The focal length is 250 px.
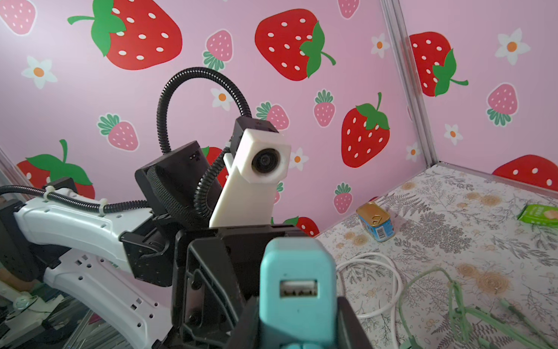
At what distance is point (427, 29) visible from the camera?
0.622 metres

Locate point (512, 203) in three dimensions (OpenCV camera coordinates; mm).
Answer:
(499, 58, 500)

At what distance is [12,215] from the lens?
1.168 ft

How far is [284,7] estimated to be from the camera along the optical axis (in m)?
0.648

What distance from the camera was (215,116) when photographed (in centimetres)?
68.1

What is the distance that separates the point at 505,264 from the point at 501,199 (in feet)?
0.601

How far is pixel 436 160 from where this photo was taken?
31.29 inches

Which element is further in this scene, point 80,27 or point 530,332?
point 80,27

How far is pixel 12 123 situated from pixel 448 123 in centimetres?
108.3

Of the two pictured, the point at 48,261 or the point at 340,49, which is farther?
the point at 340,49

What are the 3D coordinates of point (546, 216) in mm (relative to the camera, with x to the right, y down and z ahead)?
(487, 72, 421)

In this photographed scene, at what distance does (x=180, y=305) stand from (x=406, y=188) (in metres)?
0.706

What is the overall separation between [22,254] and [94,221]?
144 mm

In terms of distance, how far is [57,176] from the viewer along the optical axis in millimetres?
653

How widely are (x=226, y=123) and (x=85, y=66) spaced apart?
0.327 meters

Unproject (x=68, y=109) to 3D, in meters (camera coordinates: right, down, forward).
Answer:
(-0.481, -0.142, 0.623)

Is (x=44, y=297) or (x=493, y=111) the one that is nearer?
(x=493, y=111)

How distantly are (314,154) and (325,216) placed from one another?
0.195 meters

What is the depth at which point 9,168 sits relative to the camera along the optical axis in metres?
0.626

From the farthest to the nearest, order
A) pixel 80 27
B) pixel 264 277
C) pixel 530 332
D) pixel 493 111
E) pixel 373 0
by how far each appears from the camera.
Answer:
pixel 373 0, pixel 80 27, pixel 493 111, pixel 530 332, pixel 264 277

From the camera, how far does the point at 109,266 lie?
42.6 centimetres

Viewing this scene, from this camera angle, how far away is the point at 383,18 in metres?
0.696

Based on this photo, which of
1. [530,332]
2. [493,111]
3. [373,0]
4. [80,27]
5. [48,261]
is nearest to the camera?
[530,332]
